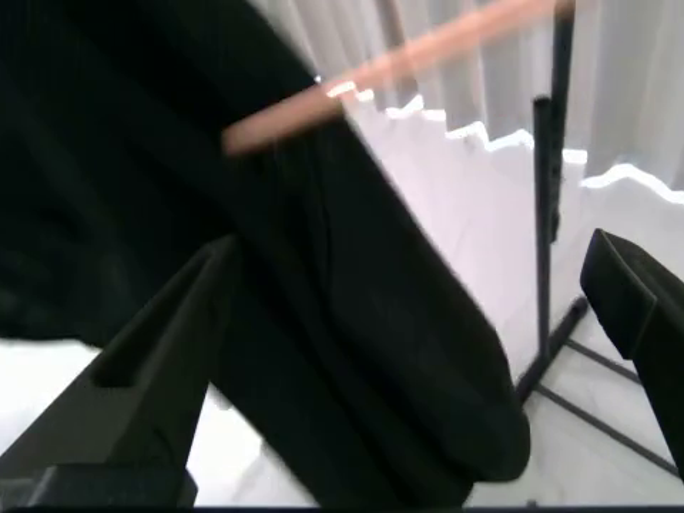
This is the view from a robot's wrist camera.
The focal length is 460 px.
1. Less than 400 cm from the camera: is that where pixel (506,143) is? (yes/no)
yes
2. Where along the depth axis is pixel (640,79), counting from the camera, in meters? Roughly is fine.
About 1.07 m from the camera.
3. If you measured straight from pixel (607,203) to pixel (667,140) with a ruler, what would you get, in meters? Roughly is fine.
Roughly 0.22 m in a straight line.
